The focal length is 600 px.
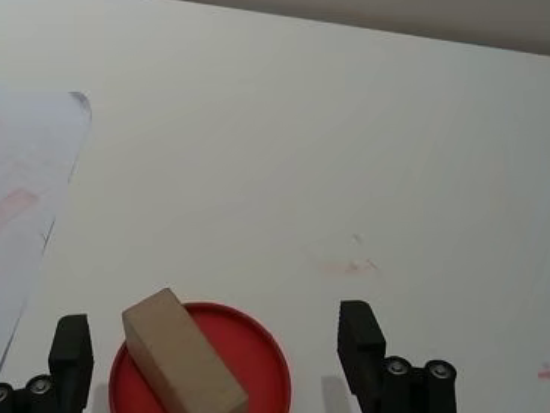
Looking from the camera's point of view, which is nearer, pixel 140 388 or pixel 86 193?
pixel 140 388

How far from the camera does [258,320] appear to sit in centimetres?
24.3

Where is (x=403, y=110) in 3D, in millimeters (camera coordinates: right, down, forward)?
(68, -52, 326)

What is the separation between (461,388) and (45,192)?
195 millimetres

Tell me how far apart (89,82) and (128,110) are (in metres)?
0.03

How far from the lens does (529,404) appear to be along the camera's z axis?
0.783 ft

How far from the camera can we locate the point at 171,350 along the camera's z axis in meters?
0.19

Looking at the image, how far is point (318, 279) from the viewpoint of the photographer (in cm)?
26.0

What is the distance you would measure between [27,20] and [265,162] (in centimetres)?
17.4

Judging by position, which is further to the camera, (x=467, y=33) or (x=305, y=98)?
(x=467, y=33)

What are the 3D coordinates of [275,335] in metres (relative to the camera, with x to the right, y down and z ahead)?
(-0.001, 0.051, 0.241)

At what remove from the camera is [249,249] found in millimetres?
265

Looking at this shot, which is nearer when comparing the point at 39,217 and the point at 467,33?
the point at 39,217

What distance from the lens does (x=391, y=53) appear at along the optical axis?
1.152 feet

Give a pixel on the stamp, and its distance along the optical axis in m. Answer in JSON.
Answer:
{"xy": [187, 368], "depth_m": 0.189}

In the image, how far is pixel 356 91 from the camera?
1.087ft

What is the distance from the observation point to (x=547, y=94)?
345 mm

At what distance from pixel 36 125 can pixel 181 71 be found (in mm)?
85
